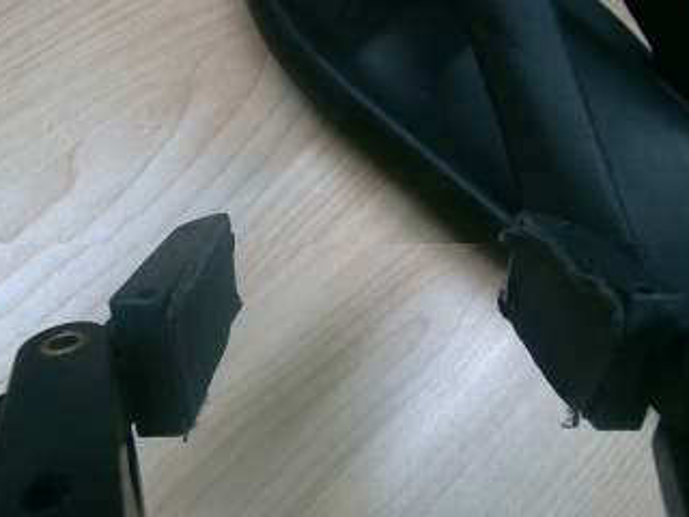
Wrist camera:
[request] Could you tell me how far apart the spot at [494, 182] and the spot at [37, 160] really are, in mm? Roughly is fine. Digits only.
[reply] 160
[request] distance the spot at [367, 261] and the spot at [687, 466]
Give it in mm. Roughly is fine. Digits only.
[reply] 115
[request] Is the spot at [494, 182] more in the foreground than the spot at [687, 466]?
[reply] no
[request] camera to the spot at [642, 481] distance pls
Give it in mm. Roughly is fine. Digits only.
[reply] 161
